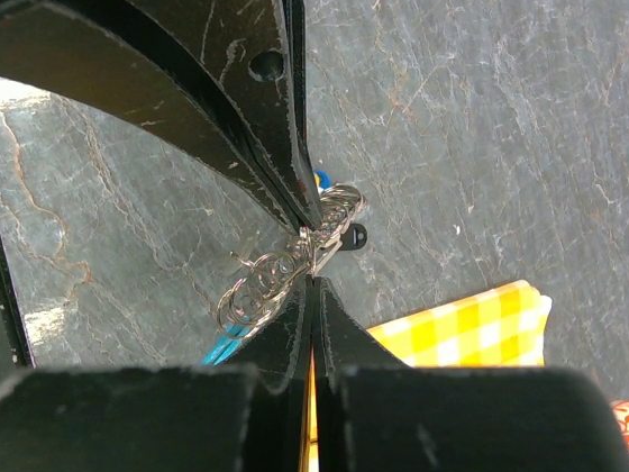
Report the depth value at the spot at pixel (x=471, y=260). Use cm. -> About 42.1 centimetres.
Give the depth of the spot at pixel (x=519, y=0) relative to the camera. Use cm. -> About 43.1 centimetres.
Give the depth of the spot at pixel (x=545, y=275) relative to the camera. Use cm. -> About 46.9 centimetres.
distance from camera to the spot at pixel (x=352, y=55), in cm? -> About 35.3 centimetres.
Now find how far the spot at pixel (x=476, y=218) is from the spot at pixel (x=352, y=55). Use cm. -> About 19.3 centimetres.
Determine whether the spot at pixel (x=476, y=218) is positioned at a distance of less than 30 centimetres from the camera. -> No.
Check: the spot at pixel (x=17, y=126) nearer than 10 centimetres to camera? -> No.
